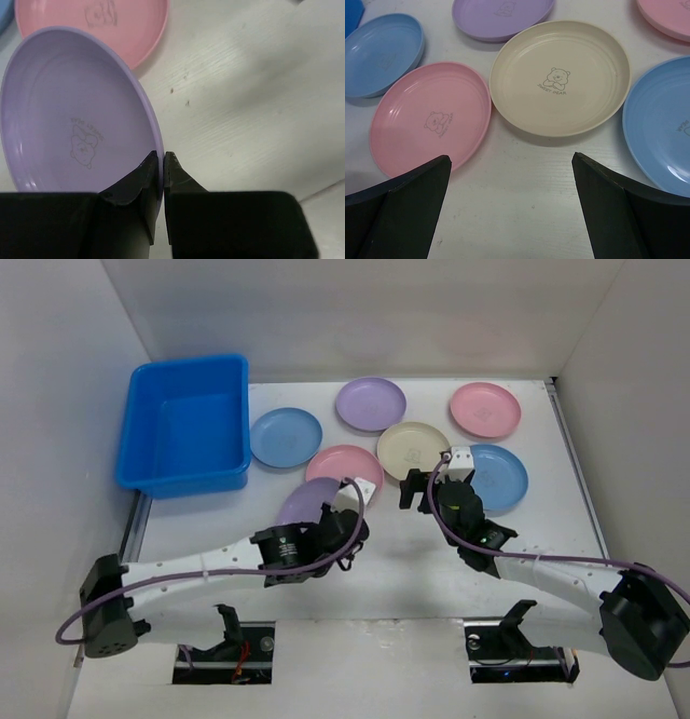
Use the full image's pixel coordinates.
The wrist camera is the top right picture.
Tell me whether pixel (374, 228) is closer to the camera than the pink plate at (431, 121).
yes

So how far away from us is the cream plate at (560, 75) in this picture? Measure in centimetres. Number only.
32.6

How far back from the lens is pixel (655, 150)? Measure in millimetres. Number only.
254

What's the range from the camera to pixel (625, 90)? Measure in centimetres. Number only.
28.2

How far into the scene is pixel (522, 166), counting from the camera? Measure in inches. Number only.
11.2

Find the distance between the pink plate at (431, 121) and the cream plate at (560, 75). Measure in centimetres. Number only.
21.7

